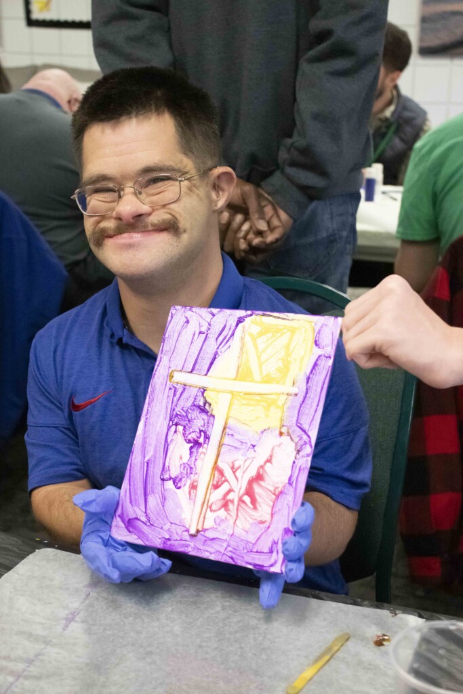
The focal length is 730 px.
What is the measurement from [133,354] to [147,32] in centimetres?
82

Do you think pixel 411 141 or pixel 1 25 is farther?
pixel 1 25

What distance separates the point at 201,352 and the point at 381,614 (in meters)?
0.37

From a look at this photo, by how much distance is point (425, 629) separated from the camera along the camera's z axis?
2.22 feet

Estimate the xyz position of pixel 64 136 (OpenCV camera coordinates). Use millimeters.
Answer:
(-565, -710, 2473)

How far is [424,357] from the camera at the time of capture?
0.87 m

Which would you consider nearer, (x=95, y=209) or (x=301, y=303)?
(x=95, y=209)

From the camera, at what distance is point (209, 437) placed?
2.83ft

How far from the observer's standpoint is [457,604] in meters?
2.01

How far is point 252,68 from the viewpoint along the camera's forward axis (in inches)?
61.6

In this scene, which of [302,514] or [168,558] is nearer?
[302,514]

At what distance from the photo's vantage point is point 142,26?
1.59m

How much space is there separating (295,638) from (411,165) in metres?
1.53

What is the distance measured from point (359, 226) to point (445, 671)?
7.05 feet

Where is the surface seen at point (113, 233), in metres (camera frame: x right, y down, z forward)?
(-0.18, -0.17, 1.10)

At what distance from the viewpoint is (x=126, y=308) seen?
1.21 metres

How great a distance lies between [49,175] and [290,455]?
1894mm

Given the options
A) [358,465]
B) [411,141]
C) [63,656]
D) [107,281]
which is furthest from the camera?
[411,141]

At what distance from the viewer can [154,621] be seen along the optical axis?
0.81m

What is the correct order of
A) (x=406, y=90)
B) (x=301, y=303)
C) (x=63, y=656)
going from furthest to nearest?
(x=406, y=90) → (x=301, y=303) → (x=63, y=656)

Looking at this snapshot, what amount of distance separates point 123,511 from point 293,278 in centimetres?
64

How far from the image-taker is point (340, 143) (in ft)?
5.05

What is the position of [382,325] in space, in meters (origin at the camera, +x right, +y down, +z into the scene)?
(0.17, -0.02, 0.84)
